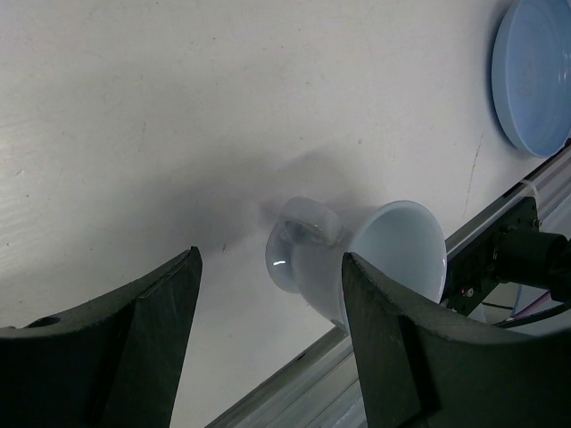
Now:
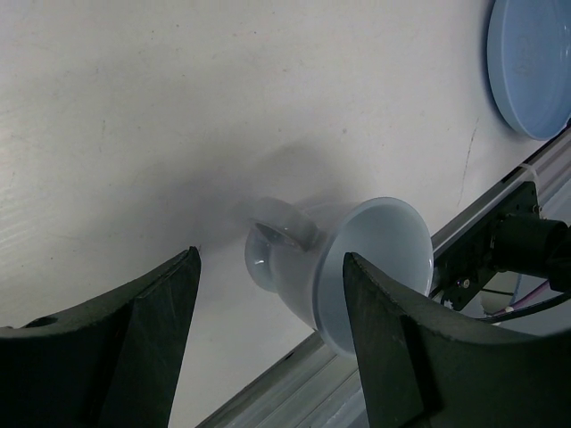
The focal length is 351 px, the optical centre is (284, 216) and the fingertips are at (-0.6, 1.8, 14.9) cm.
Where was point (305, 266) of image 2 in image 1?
[332, 263]
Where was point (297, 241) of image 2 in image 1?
[325, 238]
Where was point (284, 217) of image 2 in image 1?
[315, 214]
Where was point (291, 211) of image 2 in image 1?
[321, 209]
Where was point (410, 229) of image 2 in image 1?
[427, 233]
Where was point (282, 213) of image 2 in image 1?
[313, 211]
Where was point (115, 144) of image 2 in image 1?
[153, 145]
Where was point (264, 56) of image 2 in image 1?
[289, 69]
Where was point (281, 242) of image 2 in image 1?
[306, 241]
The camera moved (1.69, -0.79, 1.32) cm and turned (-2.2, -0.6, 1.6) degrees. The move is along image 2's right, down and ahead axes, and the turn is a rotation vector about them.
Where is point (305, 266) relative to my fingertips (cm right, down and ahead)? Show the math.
Match in image 1: (332, 263)
Lens distortion: small
Without the rotation = (332, 263) rotated by (2.2, 0.6, -1.6) degrees = (337, 248)
Disparity in x = 337 - 305 = 32 px
Pixels from centre = 337 - 284 = 53 px
Depth = (focal length * move right - pixels from centre * move ahead) / disparity = (351 * 1.69 - 53 * 1.32) / 32 = (593.19 - 69.96) / 32 = 523.23 / 32 = 16.4 cm
Right of the camera = (x - centre x) * depth / focal length = (305 - 284) * 16.4 / 351 = 1.0 cm
Down from the camera = (y - centre y) * depth / focal length = (266 - 216) * 16.4 / 351 = 2.3 cm
From the fingertips = (right, down, depth) - fingertips = (1.0, 2.3, 16.4) - (-0.6, 1.8, 14.9) = (1.6, 0.5, 1.5) cm
Between the fingers? maybe
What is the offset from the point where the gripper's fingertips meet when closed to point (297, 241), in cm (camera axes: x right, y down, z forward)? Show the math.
Match in image 1: (325, 238)
Lens distortion: small
Without the rotation = (325, 238) rotated by (2.2, 0.6, -1.6) degrees = (329, 223)
Disparity in x = 329 - 297 = 32 px
Pixels from centre = 329 - 284 = 45 px
Depth = (focal length * move right - pixels from centre * move ahead) / disparity = (351 * 1.69 - 45 * 1.32) / 32 = (593.19 - 59.4) / 32 = 533.79 / 32 = 16.7 cm
Right of the camera = (x - centre x) * depth / focal length = (297 - 284) * 16.7 / 351 = 0.6 cm
Down from the camera = (y - centre y) * depth / focal length = (241 - 216) * 16.7 / 351 = 1.2 cm
From the fingertips = (right, down, depth) - fingertips = (0.6, 1.2, 16.7) - (-0.6, 1.8, 14.9) = (1.2, -0.6, 1.8) cm
Between the fingers? no
